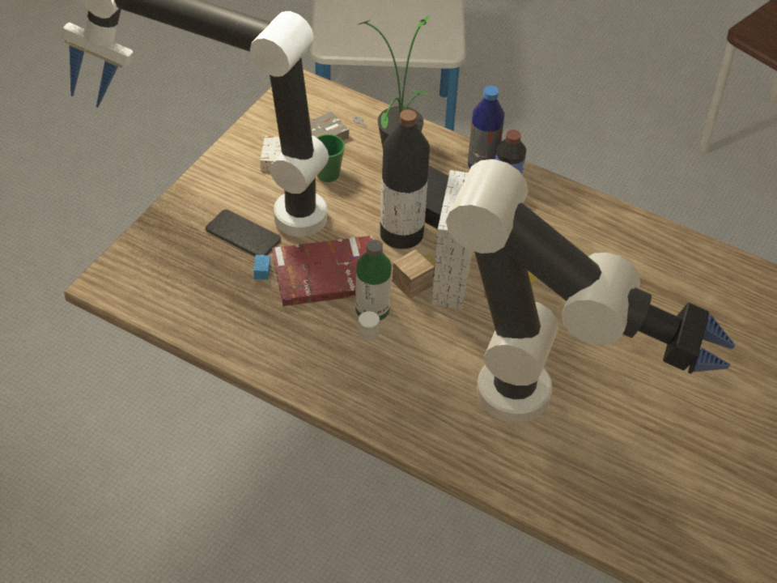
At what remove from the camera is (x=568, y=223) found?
2819 millimetres

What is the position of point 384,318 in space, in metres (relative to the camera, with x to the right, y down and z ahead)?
(-0.008, 0.051, 2.636)

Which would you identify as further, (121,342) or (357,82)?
(357,82)

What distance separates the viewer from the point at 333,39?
12.976 feet

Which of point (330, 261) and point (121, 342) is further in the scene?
point (121, 342)

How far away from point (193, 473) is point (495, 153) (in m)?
1.213

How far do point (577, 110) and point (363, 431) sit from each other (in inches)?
89.87

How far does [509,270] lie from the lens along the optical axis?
7.400 feet

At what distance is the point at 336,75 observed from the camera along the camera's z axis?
456.2 cm

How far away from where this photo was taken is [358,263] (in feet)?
8.371

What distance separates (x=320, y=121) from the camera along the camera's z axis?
296.1 cm

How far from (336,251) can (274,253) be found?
0.393ft

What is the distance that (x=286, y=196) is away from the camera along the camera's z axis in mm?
2735

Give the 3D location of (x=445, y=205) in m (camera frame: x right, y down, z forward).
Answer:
(0.104, -0.157, 2.548)

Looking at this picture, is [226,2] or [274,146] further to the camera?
[226,2]

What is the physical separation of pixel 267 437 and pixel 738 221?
158.9 centimetres

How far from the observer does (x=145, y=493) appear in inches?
136.62
